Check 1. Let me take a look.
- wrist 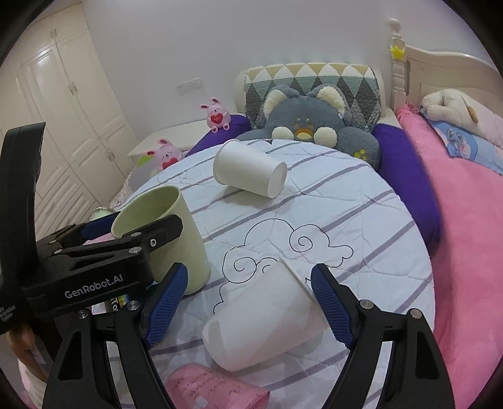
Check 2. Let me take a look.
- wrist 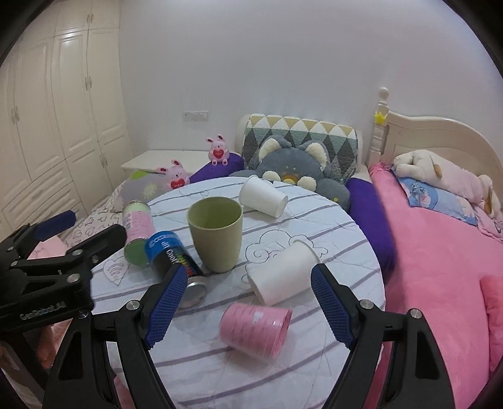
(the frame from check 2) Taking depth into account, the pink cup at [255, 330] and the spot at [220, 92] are 137.8 cm apart.
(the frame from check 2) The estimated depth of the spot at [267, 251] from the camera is 33.4 cm.
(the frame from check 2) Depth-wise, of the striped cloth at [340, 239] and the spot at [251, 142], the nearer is the striped cloth at [340, 239].
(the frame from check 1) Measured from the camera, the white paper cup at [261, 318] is 11.5 cm away.
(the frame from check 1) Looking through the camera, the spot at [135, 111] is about 141.5 cm away.
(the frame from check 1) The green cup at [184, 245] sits 15.7 cm from the camera.
